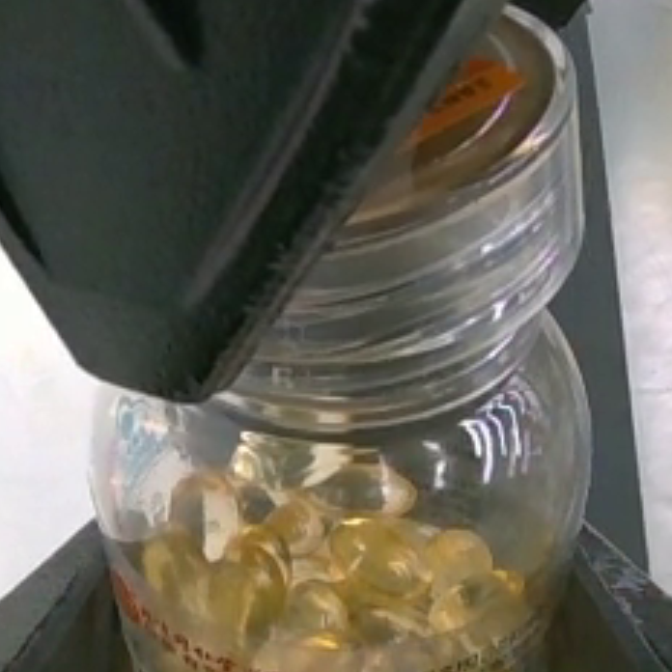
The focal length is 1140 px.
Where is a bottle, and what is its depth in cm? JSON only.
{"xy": [343, 531], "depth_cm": 10.1}
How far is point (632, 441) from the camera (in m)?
0.423
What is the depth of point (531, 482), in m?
0.108
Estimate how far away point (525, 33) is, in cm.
9.3
